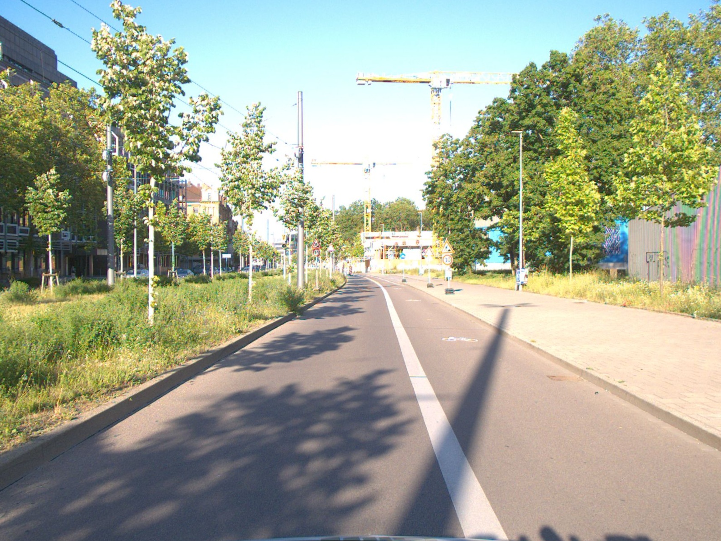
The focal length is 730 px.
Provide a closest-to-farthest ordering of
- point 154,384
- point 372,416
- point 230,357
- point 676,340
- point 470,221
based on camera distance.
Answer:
point 372,416 → point 154,384 → point 230,357 → point 676,340 → point 470,221

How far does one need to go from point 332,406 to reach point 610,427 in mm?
2927

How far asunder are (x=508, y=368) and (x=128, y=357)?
19.1 ft

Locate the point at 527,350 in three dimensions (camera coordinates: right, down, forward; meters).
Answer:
(3.22, 1.48, 14.20)

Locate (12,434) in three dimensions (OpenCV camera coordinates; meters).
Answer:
(-2.75, 1.24, 5.68)

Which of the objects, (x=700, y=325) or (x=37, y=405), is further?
(x=700, y=325)

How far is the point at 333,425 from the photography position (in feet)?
23.6

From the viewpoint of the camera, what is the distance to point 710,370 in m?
10.3

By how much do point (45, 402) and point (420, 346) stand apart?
8690 mm

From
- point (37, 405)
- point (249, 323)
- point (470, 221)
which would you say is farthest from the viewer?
point (470, 221)

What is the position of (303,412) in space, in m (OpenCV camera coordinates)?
(-0.61, 1.44, 7.69)

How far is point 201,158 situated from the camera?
13.3 m

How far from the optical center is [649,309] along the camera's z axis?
21.9 m

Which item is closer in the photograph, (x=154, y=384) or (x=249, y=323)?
(x=154, y=384)

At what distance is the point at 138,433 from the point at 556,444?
12.5 feet

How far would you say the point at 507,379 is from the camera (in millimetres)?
10360

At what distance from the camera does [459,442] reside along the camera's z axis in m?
6.66

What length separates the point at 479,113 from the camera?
228 feet

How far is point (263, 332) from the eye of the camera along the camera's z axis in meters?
16.0

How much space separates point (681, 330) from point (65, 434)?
1373 centimetres

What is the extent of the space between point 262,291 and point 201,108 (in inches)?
484

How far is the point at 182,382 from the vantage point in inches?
369

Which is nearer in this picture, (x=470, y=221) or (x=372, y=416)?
(x=372, y=416)
